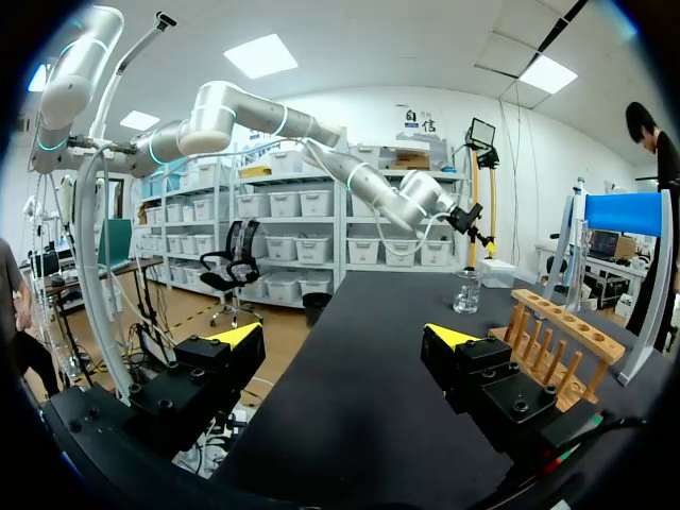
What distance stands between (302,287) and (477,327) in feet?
6.246

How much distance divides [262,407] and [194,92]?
334.3 centimetres

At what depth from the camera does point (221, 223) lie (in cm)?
226.7

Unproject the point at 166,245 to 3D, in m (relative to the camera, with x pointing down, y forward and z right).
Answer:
(-0.033, 2.449, -2.534)

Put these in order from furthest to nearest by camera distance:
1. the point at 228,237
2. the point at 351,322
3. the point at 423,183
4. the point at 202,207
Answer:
1. the point at 202,207
2. the point at 228,237
3. the point at 423,183
4. the point at 351,322

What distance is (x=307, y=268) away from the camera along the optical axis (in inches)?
96.18

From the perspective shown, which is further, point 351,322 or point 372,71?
point 372,71

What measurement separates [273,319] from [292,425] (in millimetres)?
2019

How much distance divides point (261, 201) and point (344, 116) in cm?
138.9

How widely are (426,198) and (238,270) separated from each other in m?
1.700

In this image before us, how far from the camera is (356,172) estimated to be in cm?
60.4

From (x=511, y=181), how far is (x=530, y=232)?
67.9 cm

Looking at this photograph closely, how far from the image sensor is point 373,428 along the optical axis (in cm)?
16.2

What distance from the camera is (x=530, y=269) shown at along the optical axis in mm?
2104

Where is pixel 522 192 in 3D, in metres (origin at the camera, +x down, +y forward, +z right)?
(-0.677, 2.042, 2.169)

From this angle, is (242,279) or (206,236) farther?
(206,236)

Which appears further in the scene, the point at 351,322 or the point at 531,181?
the point at 531,181

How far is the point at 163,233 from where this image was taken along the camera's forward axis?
2406 millimetres

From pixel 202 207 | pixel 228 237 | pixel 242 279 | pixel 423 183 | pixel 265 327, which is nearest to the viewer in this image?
pixel 423 183

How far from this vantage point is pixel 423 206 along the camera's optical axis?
23.46 inches

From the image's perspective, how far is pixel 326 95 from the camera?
2.320 metres

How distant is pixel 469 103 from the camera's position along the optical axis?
2.031 metres

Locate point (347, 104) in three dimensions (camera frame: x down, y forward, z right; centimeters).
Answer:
(-172.1, 229.6, 4.1)
